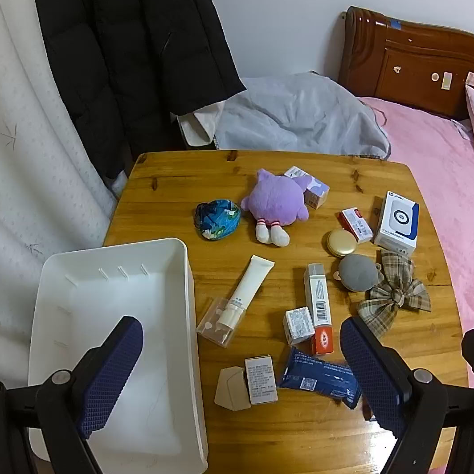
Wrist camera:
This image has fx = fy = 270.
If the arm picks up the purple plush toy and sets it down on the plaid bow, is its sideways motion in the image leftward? no
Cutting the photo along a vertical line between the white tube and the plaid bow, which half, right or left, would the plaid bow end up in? right
